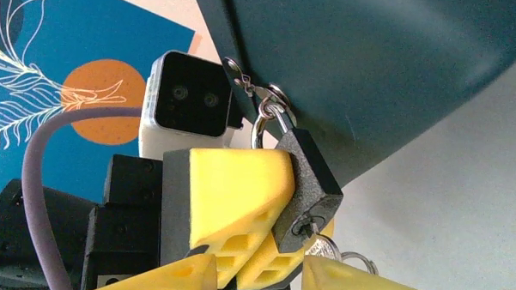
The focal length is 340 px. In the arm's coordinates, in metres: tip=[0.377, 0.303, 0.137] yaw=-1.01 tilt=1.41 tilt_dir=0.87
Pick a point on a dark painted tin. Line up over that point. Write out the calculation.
Dark painted tin: at (370, 47)
Spot straight below the gripper: below the image
Offset right in the image ≈ 0.060 m
Offset up in the image ≈ 0.021 m
Image right, in the arm's axes = (cos(yaw), sin(yaw)) = (cos(-1.01), sin(-1.01)) = (0.532, -0.847)
Image up, in the arm's axes = (-sin(yaw), cos(yaw)) = (0.847, 0.532)
Move = offset right × image right + offset up × image up = 0.060 × (0.532, -0.847) + 0.021 × (0.847, 0.532) = (0.050, -0.040) m
New position = tip + move = (0.377, 0.303) + (0.050, -0.040) = (0.427, 0.263) m
Length of the move = √(0.050² + (-0.040)²) = 0.064 m
Already lined up (within 0.02 m)? 0.064 ≥ 0.02, so no
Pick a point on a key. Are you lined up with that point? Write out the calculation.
Key: at (327, 246)
Spot straight below the gripper: below the image
Offset right in the image ≈ -0.010 m
Offset up in the image ≈ 0.020 m
Image right, in the arm's axes = (cos(yaw), sin(yaw)) = (cos(-1.01), sin(-1.01)) = (0.532, -0.847)
Image up, in the arm's axes = (-sin(yaw), cos(yaw)) = (0.847, 0.532)
Move = offset right × image right + offset up × image up = -0.010 × (0.532, -0.847) + 0.020 × (0.847, 0.532) = (0.012, 0.019) m
New position = tip + move = (0.377, 0.303) + (0.012, 0.019) = (0.389, 0.322) m
Length of the move = √(0.012² + 0.019²) = 0.022 m
Lined up (within 0.02 m)? 0.022 ≥ 0.02, so no
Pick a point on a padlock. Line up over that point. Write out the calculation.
Padlock: at (310, 189)
Spot straight below the gripper: below the image
Offset right in the image ≈ 0.017 m
Offset up in the image ≈ 0.020 m
Image right, in the arm's axes = (cos(yaw), sin(yaw)) = (cos(-1.01), sin(-1.01)) = (0.532, -0.847)
Image up, in the arm's axes = (-sin(yaw), cos(yaw)) = (0.847, 0.532)
Move = offset right × image right + offset up × image up = 0.017 × (0.532, -0.847) + 0.020 × (0.847, 0.532) = (0.026, -0.004) m
New position = tip + move = (0.377, 0.303) + (0.026, -0.004) = (0.403, 0.299) m
Length of the move = √(0.026² + (-0.004)²) = 0.026 m
Already lined up (within 0.02 m)? 0.026 ≥ 0.02, so no
